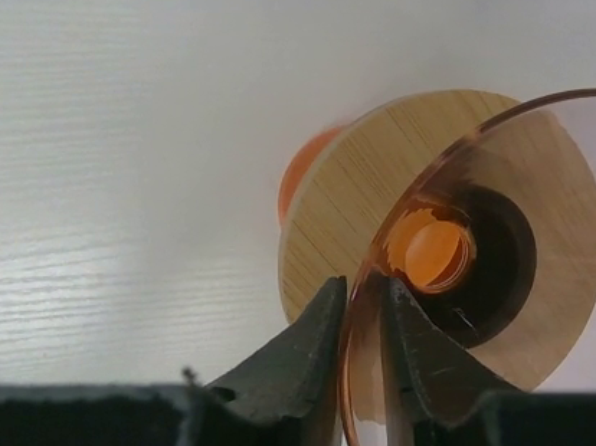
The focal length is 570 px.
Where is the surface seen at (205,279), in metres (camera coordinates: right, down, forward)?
(-0.050, 0.031, 0.319)

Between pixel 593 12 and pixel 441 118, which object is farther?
pixel 593 12

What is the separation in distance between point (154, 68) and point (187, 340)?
147 millimetres

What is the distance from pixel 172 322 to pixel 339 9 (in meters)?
0.195

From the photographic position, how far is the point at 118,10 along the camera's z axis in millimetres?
290

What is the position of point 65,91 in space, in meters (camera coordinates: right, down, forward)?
(-0.114, -0.065, 0.293)

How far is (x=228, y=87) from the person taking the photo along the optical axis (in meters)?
0.304

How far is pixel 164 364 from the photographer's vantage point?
12.75 inches

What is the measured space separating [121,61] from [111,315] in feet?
0.438

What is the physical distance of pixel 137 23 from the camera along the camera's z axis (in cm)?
29.3

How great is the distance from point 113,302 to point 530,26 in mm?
286

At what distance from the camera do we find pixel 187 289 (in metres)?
0.318

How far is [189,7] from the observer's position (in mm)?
295

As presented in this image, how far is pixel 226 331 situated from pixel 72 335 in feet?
0.263

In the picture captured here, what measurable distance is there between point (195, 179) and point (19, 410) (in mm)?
279

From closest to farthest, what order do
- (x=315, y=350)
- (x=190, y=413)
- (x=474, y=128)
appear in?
1. (x=190, y=413)
2. (x=315, y=350)
3. (x=474, y=128)

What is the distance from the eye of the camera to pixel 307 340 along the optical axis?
9.8cm

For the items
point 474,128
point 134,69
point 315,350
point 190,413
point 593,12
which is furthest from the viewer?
point 593,12

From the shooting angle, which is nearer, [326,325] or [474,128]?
[326,325]

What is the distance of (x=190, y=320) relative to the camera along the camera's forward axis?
32.2 cm

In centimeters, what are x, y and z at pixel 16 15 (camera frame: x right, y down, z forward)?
(-13.3, -9.9, 28.5)

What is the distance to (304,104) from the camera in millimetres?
311

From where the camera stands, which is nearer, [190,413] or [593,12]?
[190,413]
